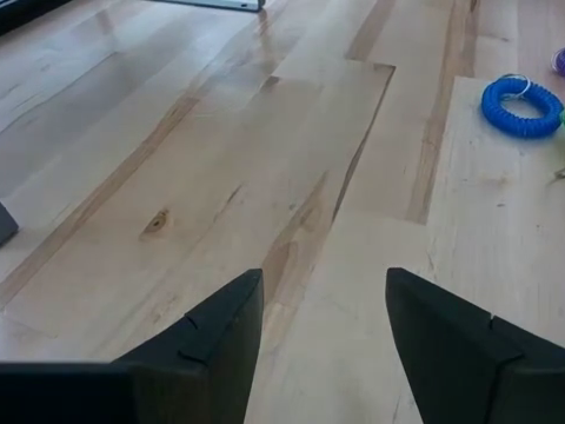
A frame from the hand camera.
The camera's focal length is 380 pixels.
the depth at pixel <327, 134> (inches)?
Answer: 9.2 in.
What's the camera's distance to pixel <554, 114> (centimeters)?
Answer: 22.4 cm.
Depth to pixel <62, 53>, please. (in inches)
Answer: 12.9 in.
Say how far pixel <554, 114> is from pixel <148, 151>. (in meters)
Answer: 0.245 m.
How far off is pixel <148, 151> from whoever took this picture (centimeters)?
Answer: 23.2 cm.
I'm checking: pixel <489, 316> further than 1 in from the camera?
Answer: Yes.
